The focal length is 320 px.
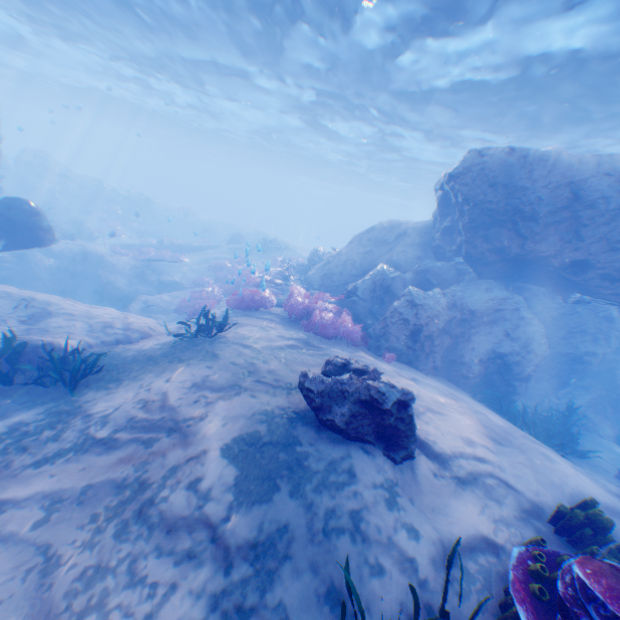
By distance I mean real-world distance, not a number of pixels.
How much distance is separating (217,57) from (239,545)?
2269cm

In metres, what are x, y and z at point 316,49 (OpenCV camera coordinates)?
(0.31, -11.96, 14.68)

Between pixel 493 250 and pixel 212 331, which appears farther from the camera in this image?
pixel 493 250

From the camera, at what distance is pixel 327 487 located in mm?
4432

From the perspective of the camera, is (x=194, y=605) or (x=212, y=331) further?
(x=212, y=331)

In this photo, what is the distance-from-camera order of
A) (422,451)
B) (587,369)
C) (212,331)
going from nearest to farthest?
(422,451)
(212,331)
(587,369)

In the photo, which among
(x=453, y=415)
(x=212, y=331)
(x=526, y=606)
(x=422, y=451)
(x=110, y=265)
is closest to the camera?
(x=526, y=606)

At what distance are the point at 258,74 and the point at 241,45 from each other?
3054mm

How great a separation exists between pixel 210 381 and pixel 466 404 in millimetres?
5904

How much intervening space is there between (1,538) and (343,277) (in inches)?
492

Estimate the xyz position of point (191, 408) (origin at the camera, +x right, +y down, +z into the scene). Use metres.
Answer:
(-2.02, 1.68, 5.49)

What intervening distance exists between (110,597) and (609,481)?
1132cm

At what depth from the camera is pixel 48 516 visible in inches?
161

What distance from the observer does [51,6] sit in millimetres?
16998

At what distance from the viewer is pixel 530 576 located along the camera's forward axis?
366cm

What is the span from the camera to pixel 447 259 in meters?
12.5

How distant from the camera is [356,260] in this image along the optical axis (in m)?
14.5

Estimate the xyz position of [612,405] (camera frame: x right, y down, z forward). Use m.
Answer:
(12.76, 4.04, 13.52)

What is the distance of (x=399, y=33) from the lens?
39.7ft

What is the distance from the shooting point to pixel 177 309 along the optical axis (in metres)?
16.2

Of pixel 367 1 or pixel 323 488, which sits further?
pixel 367 1

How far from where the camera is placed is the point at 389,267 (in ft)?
40.0

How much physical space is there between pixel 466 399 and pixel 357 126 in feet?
72.1
